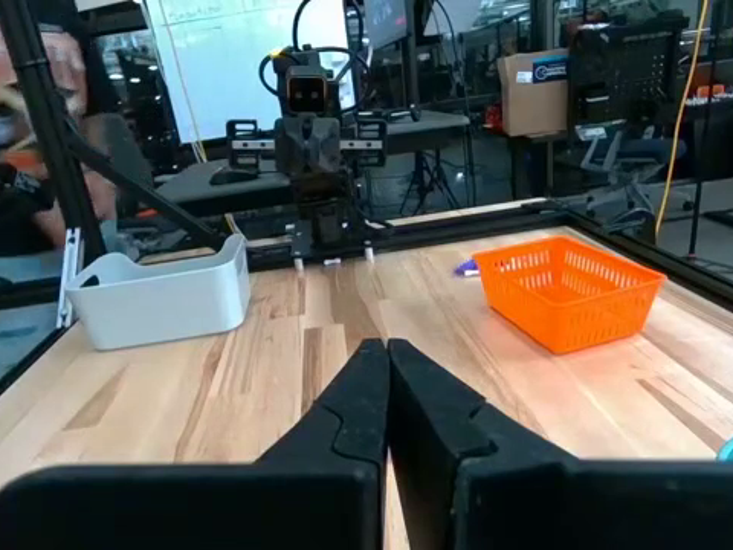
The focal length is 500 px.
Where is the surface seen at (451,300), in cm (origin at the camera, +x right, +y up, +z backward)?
(9.7, -2.9, -57.5)

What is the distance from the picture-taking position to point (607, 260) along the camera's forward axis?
498 mm

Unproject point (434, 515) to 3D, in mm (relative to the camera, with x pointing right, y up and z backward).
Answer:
(9, -33, -69)

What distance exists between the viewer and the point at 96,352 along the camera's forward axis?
55.2 centimetres

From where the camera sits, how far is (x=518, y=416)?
0.37m

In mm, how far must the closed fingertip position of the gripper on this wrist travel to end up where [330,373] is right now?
355

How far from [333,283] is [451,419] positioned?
598 mm

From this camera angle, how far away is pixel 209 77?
9.776 ft

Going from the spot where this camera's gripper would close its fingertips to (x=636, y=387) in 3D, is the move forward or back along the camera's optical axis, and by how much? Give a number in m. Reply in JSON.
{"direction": "forward", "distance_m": 0.278}

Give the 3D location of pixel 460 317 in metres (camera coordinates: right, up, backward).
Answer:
(0.099, -0.045, -0.531)

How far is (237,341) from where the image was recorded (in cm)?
53.7

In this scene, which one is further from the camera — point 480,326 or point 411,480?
point 480,326

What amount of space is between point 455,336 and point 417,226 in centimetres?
35.6

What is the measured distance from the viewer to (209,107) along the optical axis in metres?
3.03

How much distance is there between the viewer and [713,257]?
2.67 m

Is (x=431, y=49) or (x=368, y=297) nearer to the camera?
(x=368, y=297)

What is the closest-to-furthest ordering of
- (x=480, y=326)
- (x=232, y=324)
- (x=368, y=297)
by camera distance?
(x=480, y=326), (x=232, y=324), (x=368, y=297)

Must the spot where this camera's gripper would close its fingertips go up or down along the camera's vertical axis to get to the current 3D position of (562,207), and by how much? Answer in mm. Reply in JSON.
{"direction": "up", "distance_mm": 128}

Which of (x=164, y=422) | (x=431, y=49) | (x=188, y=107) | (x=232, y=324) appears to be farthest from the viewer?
(x=431, y=49)

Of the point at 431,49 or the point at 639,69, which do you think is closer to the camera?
the point at 639,69

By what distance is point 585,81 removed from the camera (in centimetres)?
216.6

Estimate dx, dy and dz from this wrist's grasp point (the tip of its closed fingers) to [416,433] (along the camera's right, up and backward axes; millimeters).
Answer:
(2, -6, 33)

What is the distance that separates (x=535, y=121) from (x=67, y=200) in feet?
7.03

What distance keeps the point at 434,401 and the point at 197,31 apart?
3.35 m

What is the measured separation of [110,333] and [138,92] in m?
3.32

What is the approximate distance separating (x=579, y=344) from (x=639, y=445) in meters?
0.12

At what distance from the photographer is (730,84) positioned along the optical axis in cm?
257.5
